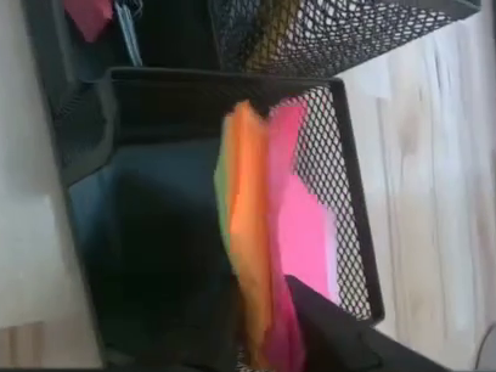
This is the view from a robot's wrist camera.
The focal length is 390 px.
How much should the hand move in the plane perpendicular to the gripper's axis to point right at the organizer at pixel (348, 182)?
Shift 0.041 m right and 0.014 m up.
